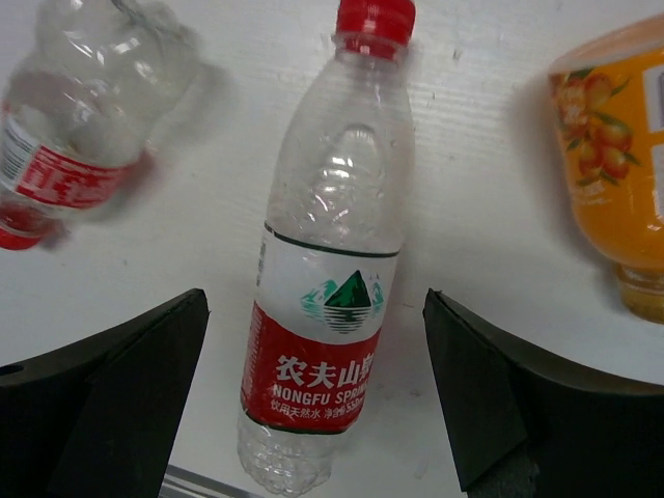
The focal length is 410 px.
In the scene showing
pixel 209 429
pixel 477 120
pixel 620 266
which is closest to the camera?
pixel 620 266

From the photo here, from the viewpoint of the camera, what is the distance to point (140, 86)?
0.19 meters

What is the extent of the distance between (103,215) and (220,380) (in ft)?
0.41

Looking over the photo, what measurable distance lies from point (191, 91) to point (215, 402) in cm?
18.8

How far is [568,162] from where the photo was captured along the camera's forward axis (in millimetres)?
160

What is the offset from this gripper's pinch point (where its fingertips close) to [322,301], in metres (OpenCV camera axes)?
(0.002, 0.002, 0.016)

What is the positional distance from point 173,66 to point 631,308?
0.24m

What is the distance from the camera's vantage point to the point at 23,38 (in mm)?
230

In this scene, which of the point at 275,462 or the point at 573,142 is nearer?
the point at 573,142

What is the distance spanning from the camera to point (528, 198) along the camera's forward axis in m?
0.20

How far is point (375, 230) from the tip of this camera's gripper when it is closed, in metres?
0.04

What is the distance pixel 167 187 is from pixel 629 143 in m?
0.22

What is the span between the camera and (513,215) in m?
0.20

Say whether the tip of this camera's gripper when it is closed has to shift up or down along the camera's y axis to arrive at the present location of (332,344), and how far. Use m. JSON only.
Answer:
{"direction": "down", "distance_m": 0.021}

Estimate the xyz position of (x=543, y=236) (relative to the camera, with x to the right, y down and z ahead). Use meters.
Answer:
(0.107, -0.010, 0.205)

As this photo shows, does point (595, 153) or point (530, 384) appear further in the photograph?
point (595, 153)

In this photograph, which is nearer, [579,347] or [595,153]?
[595,153]

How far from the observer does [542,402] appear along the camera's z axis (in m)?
0.07

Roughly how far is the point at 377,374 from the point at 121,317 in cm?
16.5

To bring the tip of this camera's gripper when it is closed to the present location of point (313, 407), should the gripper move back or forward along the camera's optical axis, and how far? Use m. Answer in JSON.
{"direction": "forward", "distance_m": 0.027}

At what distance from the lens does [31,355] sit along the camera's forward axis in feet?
0.91

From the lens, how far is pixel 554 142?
7.67 inches

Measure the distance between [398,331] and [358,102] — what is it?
12.5cm

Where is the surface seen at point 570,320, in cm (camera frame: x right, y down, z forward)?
(12.5, 3.4, 21.1)

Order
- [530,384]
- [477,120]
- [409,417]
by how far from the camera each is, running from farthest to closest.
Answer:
1. [409,417]
2. [477,120]
3. [530,384]

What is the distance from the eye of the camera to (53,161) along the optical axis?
0.18 m

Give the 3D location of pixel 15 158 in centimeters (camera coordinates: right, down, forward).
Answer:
(-14.1, -4.3, 17.9)
